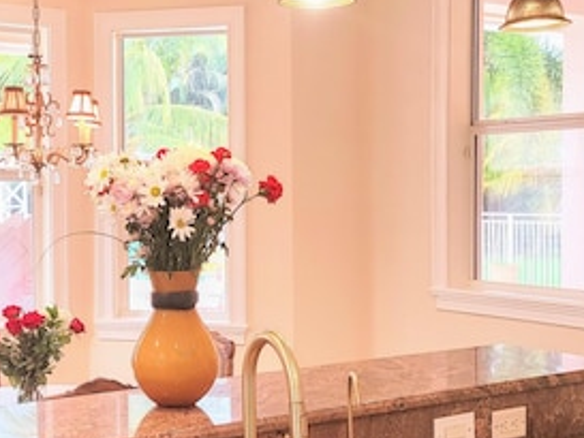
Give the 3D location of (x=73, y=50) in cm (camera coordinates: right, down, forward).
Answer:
(-111, -86, 470)

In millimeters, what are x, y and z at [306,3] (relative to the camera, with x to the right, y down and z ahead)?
(36, -567, 2497)

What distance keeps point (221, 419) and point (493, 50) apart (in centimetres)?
307

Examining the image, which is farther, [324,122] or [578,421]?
[324,122]

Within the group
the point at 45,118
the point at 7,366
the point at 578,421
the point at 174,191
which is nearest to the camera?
the point at 174,191

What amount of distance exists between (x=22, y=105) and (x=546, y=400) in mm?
2024

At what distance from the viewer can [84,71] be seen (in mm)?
4722

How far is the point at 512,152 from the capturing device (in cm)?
438

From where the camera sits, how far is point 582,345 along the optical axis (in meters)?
3.92

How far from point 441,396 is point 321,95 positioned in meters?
2.77

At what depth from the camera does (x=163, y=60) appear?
479cm

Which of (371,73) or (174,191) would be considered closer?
(174,191)

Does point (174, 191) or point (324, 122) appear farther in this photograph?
point (324, 122)

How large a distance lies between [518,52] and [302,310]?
5.16 ft

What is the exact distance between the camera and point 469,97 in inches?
178

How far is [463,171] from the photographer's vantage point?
14.8ft

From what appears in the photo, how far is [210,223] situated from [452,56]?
2805mm

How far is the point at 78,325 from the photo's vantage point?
9.98 feet

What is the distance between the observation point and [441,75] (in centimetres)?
445

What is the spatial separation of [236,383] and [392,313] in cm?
262

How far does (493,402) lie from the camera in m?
2.24

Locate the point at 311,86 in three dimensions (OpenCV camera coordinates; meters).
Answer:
(0.09, -0.65, 4.67)

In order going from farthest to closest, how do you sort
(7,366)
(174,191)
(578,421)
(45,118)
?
(45,118)
(7,366)
(578,421)
(174,191)
